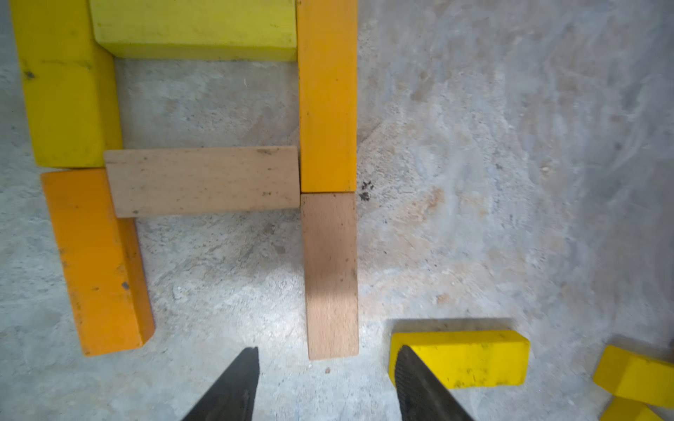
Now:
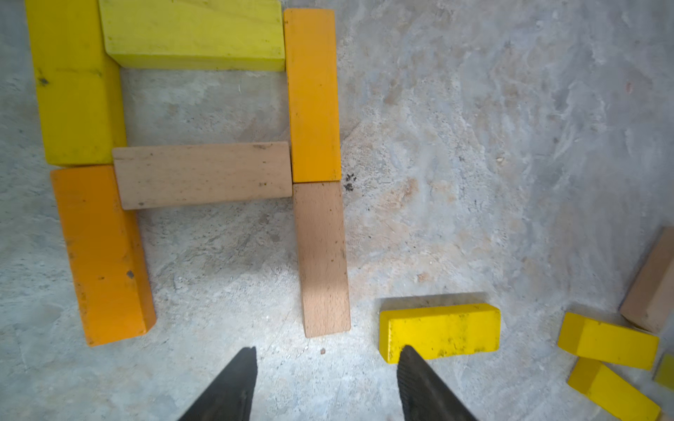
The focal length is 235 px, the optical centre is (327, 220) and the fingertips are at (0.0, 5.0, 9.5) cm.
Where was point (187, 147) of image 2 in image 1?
[184, 151]
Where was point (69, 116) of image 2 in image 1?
[57, 114]
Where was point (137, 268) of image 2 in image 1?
[132, 279]
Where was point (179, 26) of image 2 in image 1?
[175, 9]
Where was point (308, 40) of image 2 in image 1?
[324, 25]
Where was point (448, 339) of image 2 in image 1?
[467, 370]
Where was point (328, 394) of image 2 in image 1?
[331, 414]
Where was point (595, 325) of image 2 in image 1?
[642, 364]
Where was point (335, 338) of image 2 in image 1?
[341, 359]
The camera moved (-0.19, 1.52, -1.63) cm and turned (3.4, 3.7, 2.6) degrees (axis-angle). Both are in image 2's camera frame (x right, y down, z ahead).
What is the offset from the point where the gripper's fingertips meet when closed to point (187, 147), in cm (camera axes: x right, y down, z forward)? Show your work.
Same point in image 1: (184, 151)
Lens distortion: small
With the camera's turn undone = (184, 151) rotated by (-3.4, -3.7, -2.6) degrees = (162, 170)
Shift in x = 162 - 187 = -25 px
Pixels from centre = 162 - 327 = -165 px
Depth = (focal length × move right - pixels from centre × move ahead) / shift = (235 × (-0.19) - (-165) × (-1.63)) / (-25) = (-44.65 - 268.95) / (-25) = -313.6 / (-25) = 12.5 cm
Right of the camera ≈ -7.4 cm
Down from the camera ≈ -3.7 cm
From the fingertips = (right, down, depth) - fingertips = (-7.4, -3.7, 12.5) - (0.0, 5.0, 9.5) = (-7.4, -8.7, 3.0) cm
Is that point where the fingertips would close? no
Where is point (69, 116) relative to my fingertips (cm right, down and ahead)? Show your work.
Same point in image 1: (57, 114)
Lens distortion: small
With the camera's turn undone = (57, 114) rotated by (-3.4, -3.7, -2.6) degrees = (22, 136)
Shift in x = 22 - 69 = -47 px
Pixels from centre = 22 - 327 = -305 px
Depth = (focal length × move right - pixels from centre × move ahead) / shift = (235 × (-0.19) - (-305) × (-1.63)) / (-47) = (-44.65 - 497.15) / (-47) = -541.8 / (-47) = 11.5 cm
Right of the camera ≈ -12.6 cm
Down from the camera ≈ -4.8 cm
From the fingertips = (right, down, depth) - fingertips = (-12.6, -4.8, 11.5) - (0.0, 5.0, 9.5) = (-12.6, -9.8, 2.0) cm
Is that point where the fingertips would close? no
